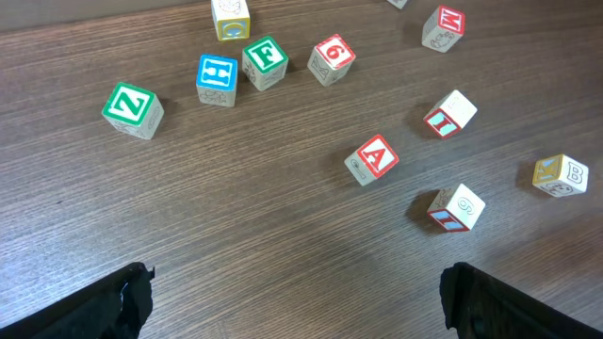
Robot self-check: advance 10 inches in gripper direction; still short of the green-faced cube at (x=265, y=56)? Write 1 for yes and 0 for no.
0

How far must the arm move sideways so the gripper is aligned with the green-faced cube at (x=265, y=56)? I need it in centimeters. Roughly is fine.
left: 3 centimeters

